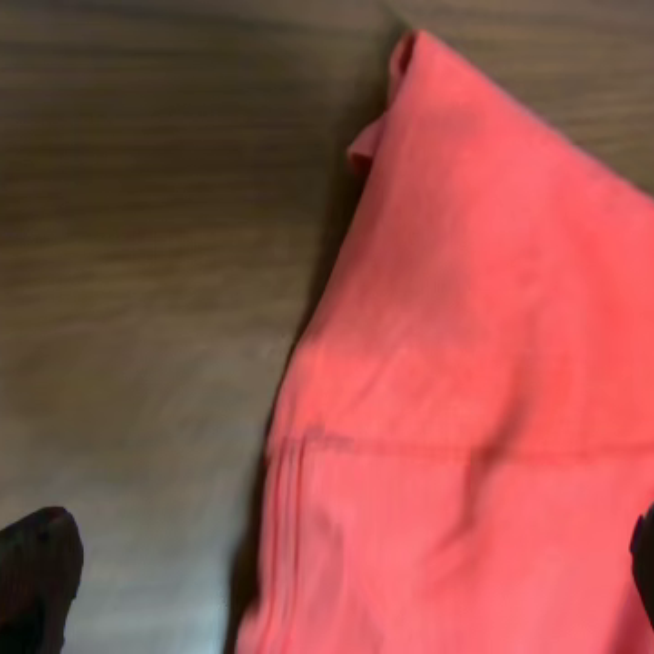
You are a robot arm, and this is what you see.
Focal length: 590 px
Horizontally, the fabric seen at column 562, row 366 is offset from the gripper to the right.
